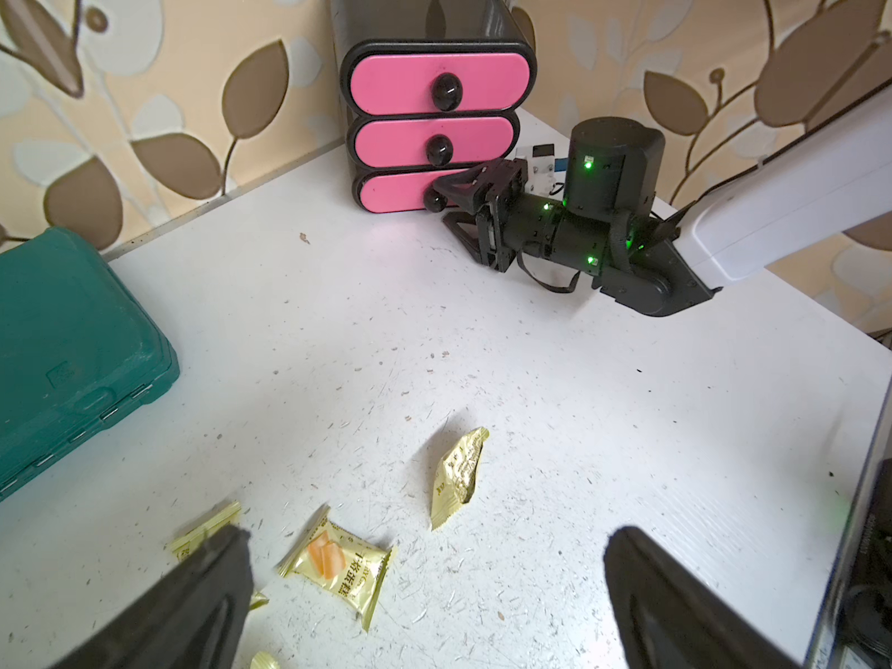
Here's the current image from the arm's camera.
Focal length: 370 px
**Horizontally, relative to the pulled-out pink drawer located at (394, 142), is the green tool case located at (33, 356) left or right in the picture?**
left

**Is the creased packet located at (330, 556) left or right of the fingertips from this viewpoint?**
left

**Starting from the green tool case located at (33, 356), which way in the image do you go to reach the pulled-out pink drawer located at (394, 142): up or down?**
up

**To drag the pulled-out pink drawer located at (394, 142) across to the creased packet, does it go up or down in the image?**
down

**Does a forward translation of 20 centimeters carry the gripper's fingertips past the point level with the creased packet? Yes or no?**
yes

